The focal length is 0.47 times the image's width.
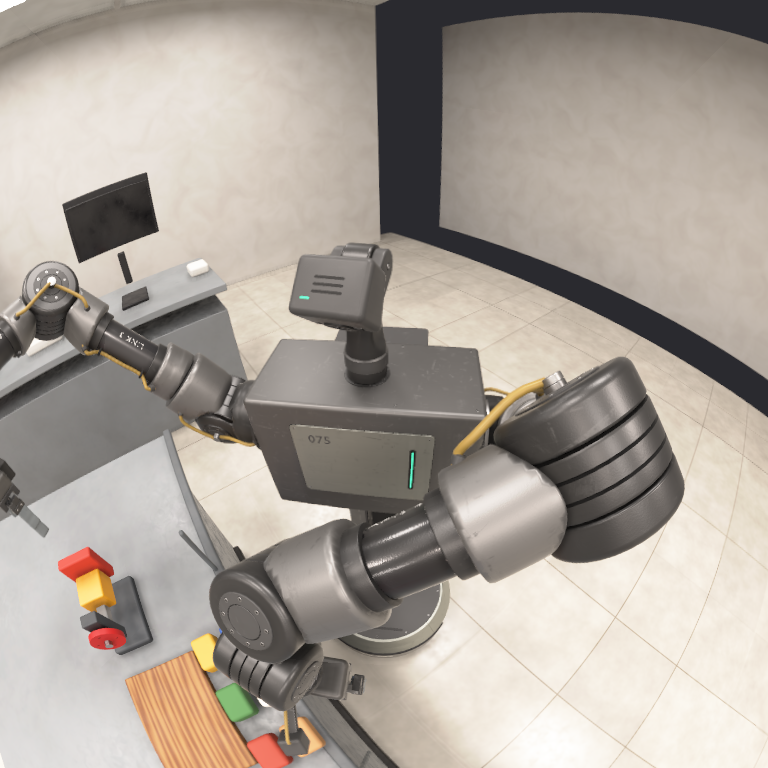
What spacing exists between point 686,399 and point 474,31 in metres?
6.038

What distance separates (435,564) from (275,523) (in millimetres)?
1840

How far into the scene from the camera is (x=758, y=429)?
6.757ft

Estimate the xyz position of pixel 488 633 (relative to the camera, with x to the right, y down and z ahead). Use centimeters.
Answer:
(47.3, 113.0, 129.7)

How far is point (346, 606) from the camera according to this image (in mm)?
173

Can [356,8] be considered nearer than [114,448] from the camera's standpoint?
No

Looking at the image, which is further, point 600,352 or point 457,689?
point 600,352

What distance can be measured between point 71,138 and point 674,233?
7088 millimetres

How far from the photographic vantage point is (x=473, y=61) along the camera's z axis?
156.15 inches

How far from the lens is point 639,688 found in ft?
3.007

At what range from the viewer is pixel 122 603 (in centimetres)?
61.7

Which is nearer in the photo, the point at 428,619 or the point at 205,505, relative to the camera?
the point at 428,619

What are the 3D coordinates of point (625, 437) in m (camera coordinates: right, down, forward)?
(0.117, 0.026, 0.145)

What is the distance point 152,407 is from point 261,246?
3.056 m

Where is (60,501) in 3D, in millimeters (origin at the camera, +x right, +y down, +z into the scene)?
(-1140, 414, 843)

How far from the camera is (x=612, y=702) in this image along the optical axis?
90.6 cm

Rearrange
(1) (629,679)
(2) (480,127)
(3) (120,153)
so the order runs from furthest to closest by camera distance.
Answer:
(2) (480,127) → (3) (120,153) → (1) (629,679)

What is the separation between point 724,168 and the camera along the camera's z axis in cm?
218.5

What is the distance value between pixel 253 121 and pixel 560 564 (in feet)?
17.056

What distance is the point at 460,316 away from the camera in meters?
3.516

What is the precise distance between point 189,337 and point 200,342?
0.089m

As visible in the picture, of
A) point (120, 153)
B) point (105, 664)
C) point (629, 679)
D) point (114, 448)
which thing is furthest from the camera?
point (120, 153)

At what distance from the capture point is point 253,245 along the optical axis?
431.5 cm
